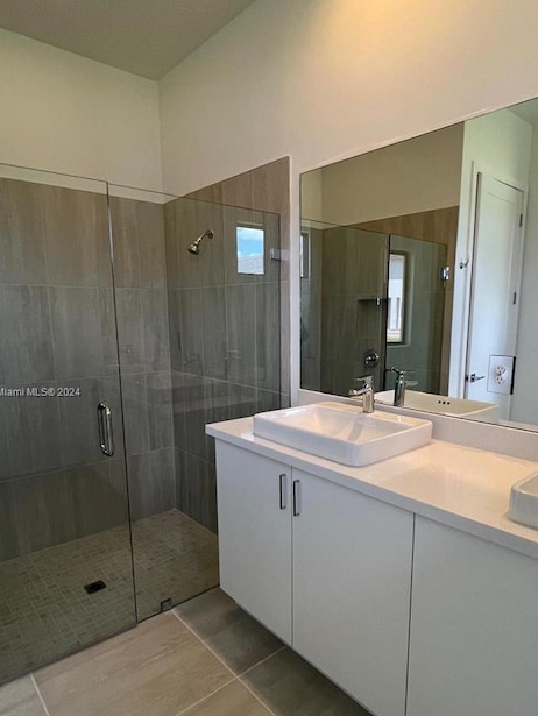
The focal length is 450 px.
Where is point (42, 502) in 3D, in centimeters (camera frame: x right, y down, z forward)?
(-131, 85, 267)

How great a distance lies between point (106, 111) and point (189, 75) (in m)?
0.54

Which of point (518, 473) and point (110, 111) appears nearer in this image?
point (518, 473)

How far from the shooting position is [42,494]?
8.79 ft

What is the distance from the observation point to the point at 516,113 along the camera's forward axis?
1.40 metres

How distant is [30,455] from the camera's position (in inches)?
104

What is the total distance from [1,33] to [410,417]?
277cm

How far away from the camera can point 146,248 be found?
9.70ft

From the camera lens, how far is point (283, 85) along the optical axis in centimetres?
217

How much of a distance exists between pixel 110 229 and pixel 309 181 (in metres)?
1.31

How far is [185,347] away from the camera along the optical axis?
3.00 meters

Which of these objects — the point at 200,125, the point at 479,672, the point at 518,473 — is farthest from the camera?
the point at 200,125

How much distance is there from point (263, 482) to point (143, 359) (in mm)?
1584

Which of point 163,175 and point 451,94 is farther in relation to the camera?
point 163,175

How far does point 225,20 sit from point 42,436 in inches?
94.8

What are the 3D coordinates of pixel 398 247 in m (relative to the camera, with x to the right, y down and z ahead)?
(0.54, -0.45, 1.87)

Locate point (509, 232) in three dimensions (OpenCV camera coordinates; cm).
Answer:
(83, -43, 153)

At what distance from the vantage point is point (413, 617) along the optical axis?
1.15 metres

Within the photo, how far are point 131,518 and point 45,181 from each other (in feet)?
6.48

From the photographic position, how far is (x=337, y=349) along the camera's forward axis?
7.07 ft

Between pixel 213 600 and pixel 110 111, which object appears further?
pixel 110 111

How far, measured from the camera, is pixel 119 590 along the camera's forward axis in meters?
2.25

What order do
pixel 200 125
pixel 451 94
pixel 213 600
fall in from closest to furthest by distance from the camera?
pixel 451 94 → pixel 213 600 → pixel 200 125
